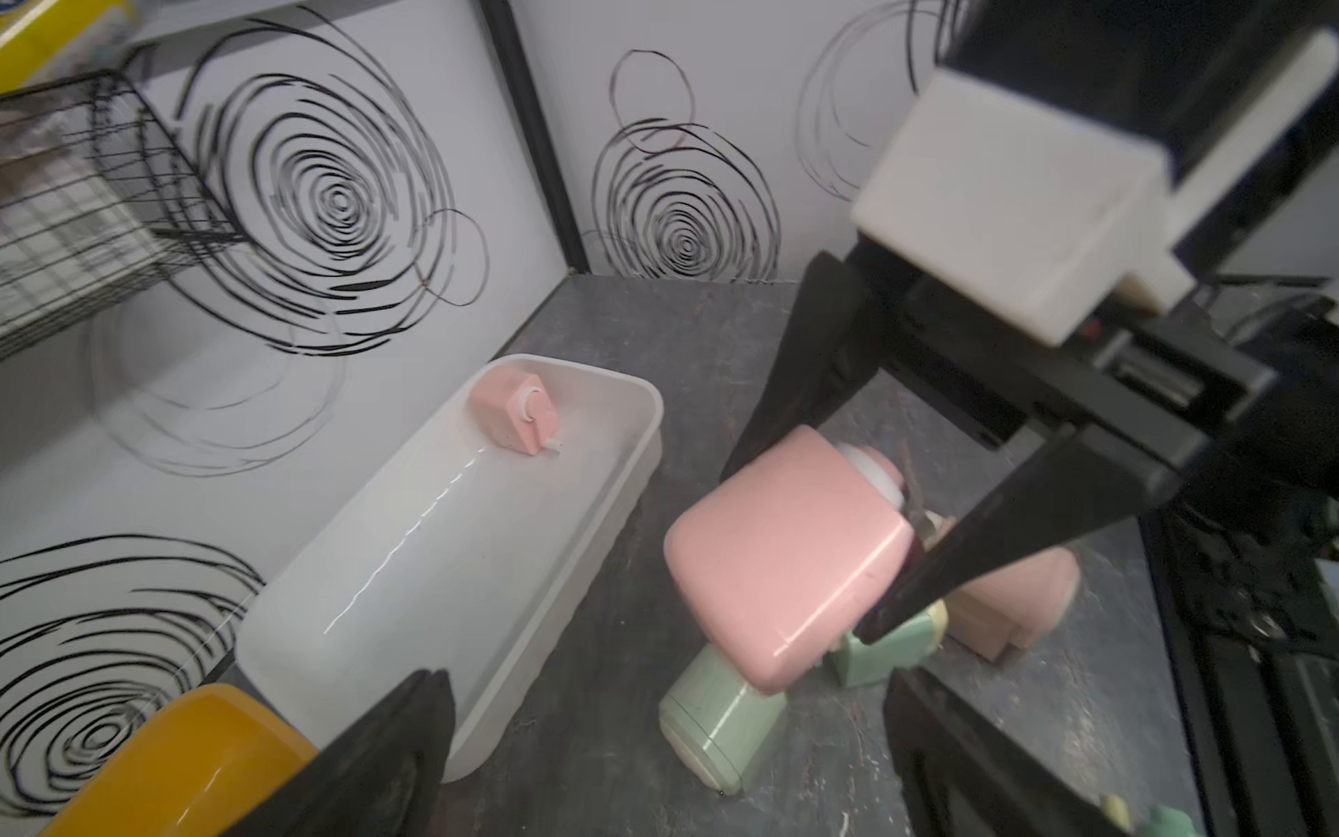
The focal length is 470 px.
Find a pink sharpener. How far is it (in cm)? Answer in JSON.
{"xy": [788, 550], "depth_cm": 13.3}
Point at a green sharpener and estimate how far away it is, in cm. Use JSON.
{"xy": [718, 719], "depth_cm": 25.1}
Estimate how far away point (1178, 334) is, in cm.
10.5
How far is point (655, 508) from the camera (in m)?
0.458
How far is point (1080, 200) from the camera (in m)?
0.068
